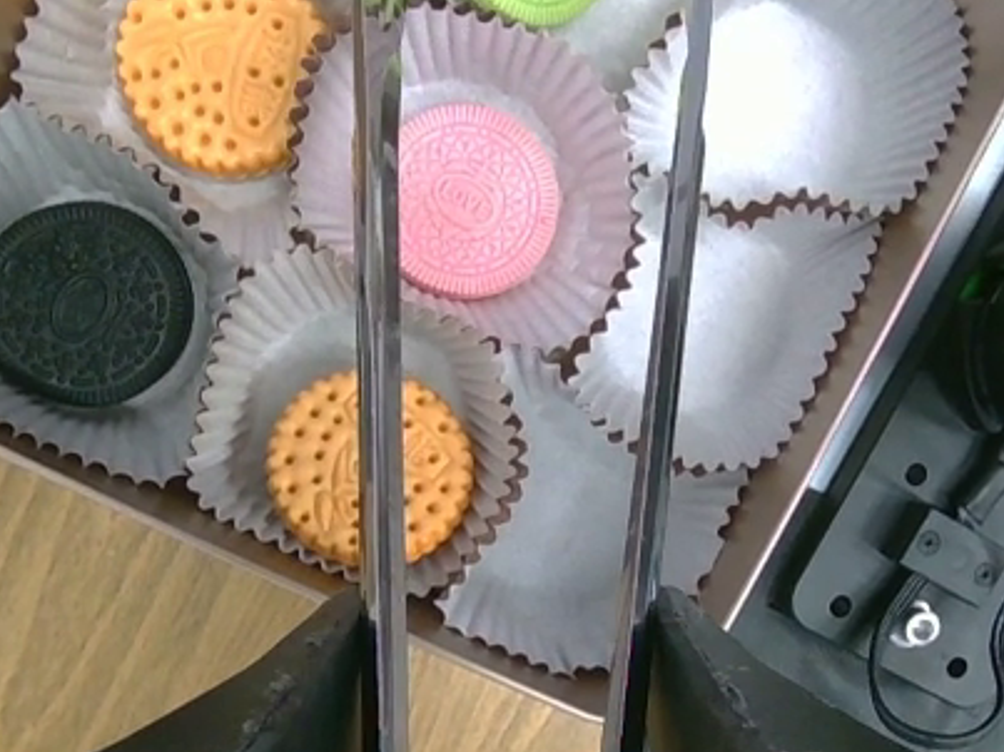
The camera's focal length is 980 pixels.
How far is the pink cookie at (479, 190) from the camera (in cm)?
22.5
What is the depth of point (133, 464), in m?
0.215
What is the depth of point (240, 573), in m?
0.249
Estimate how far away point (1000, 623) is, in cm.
26.4
